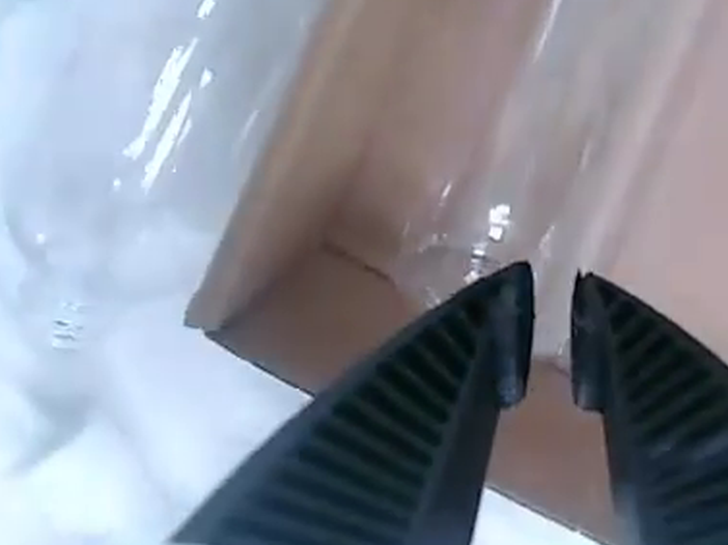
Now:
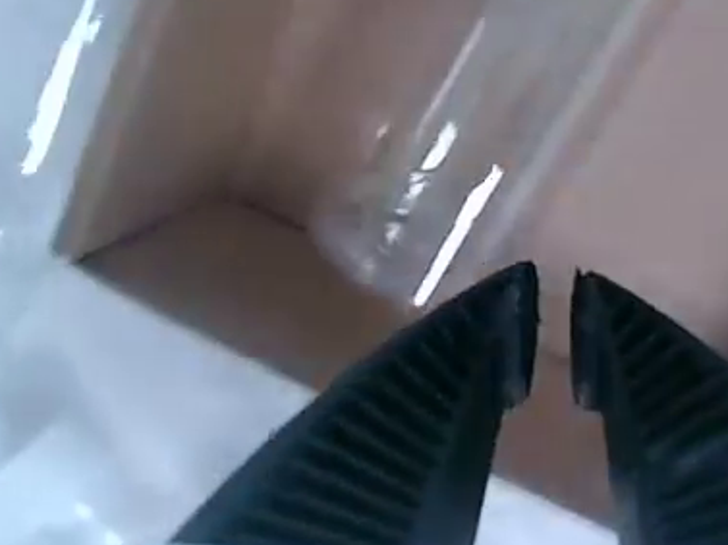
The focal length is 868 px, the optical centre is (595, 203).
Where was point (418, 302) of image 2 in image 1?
hidden
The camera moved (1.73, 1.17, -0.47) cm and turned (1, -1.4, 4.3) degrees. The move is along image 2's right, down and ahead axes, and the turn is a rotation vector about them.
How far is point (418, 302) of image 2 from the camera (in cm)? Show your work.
Match in image 1: hidden, so can't triangulate
Depth by eye ~ 19.6 cm
